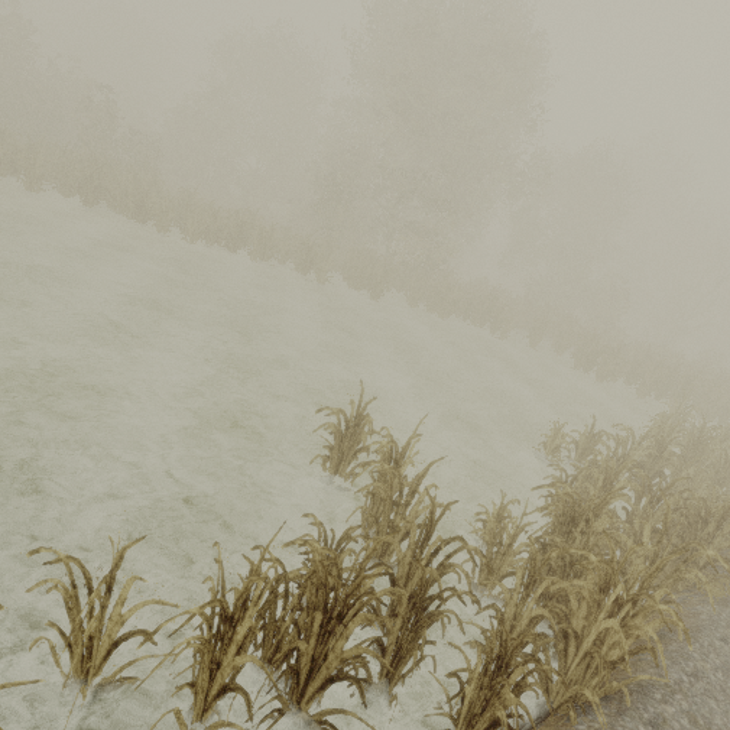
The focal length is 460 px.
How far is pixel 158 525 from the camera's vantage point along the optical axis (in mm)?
5293

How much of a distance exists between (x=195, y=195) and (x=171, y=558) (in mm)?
18840

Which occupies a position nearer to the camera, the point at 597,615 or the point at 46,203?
the point at 597,615

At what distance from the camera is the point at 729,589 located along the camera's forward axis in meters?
5.62

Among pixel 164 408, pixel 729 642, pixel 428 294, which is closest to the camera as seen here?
pixel 729 642

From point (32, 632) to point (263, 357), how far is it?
7314 mm

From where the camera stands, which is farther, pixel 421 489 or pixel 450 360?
pixel 450 360

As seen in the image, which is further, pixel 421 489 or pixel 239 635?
pixel 421 489

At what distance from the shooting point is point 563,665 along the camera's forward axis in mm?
4033

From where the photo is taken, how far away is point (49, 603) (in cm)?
413

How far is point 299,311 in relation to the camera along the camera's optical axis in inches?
602

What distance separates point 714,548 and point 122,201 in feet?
69.2

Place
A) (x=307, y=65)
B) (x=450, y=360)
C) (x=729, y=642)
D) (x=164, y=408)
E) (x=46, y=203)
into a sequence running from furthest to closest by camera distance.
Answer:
(x=307, y=65) > (x=46, y=203) > (x=450, y=360) > (x=164, y=408) > (x=729, y=642)

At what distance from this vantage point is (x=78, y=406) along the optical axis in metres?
6.92

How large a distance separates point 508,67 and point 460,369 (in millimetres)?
14395

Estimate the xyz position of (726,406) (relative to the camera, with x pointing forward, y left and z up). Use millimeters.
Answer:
(18683, -15071, -1736)

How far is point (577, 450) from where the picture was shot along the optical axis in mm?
9737

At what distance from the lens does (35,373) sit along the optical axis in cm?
739
